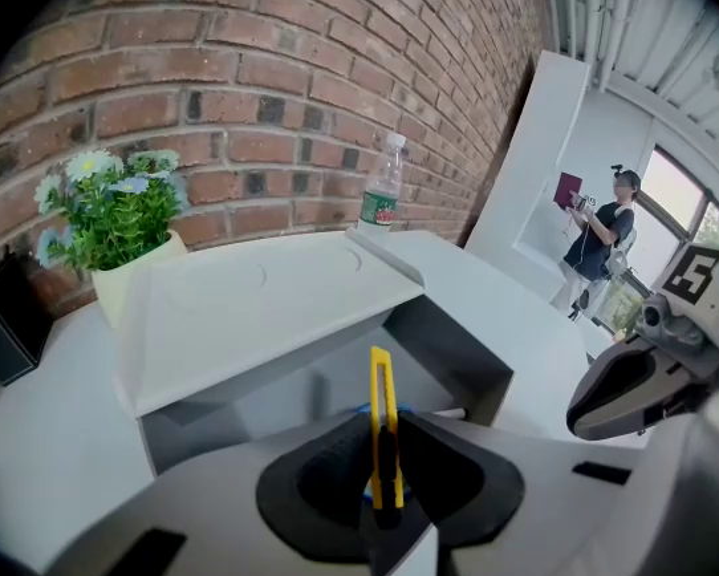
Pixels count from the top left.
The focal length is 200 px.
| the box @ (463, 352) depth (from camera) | 17.3 cm. |
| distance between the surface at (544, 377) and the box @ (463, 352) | 18.9 cm. |
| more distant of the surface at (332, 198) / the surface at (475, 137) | The surface at (475, 137). |
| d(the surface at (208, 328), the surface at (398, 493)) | 14.8 cm. |
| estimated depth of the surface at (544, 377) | 20.7 cm. |
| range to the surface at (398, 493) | 7.9 cm. |
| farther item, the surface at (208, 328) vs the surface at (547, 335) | The surface at (547, 335). |
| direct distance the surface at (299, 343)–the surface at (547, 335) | 46.6 cm. |
